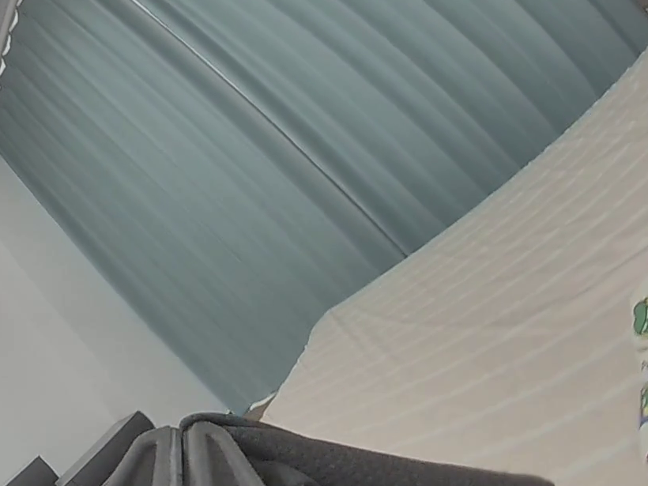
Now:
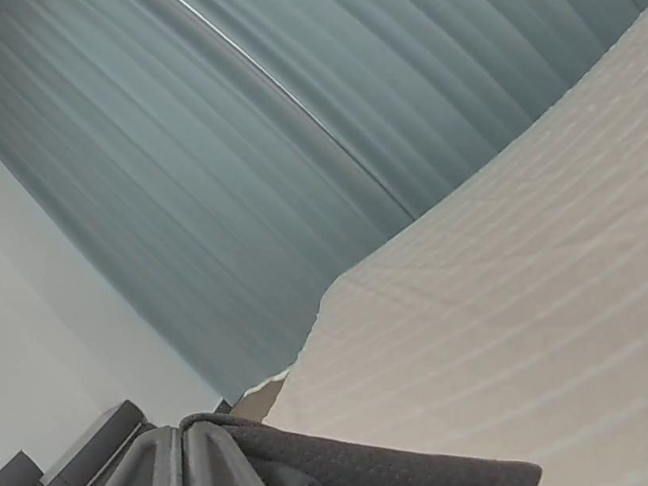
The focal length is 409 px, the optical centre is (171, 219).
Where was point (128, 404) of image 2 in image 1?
[139, 414]
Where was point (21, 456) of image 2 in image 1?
[39, 461]
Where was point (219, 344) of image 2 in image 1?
[226, 361]
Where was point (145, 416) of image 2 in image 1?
[152, 423]
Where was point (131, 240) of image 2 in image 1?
[144, 262]
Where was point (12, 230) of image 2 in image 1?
[33, 250]
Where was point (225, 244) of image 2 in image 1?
[230, 270]
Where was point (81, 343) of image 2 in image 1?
[96, 357]
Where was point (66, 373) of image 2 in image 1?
[83, 384]
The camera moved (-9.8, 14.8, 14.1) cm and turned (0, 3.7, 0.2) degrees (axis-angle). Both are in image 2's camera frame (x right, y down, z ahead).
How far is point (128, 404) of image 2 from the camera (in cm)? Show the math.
Same point in image 1: (139, 414)
Lens distortion: too large to triangulate
Depth by eye ≈ 220.3 cm
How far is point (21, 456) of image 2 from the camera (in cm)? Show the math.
Same point in image 1: (39, 461)
Lens distortion: too large to triangulate
Depth by eye ≈ 172.9 cm
